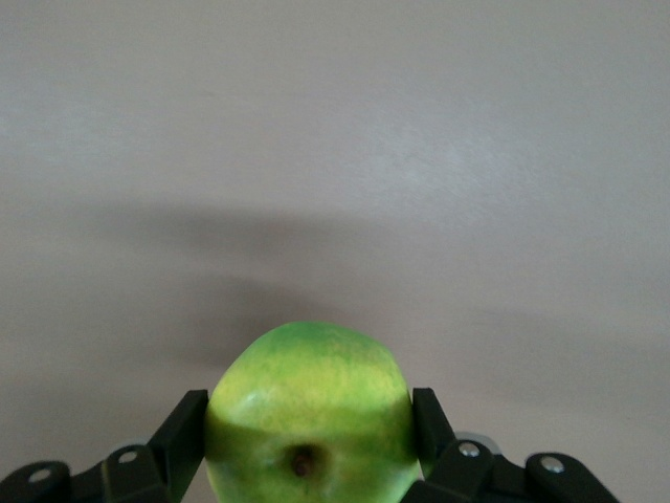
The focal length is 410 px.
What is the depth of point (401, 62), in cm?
30.2
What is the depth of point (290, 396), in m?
0.129
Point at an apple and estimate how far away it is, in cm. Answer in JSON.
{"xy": [308, 416], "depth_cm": 12.6}
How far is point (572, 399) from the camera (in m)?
0.333
